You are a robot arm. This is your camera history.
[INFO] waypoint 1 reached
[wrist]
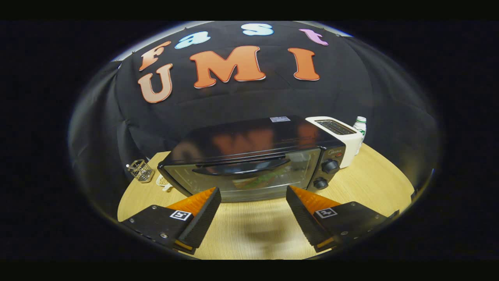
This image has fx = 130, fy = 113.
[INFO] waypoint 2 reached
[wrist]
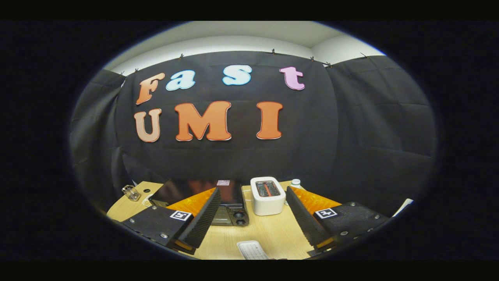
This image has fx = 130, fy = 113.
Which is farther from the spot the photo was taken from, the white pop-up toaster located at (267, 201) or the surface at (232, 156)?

the surface at (232, 156)

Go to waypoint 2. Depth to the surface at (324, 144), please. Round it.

86 cm

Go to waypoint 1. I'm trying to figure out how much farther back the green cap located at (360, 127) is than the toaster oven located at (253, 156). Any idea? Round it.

13 cm

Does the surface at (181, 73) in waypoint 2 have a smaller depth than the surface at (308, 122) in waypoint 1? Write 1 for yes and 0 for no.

0

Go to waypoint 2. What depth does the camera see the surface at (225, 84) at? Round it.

71 cm

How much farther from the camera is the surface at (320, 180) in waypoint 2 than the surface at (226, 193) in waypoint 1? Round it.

63 cm

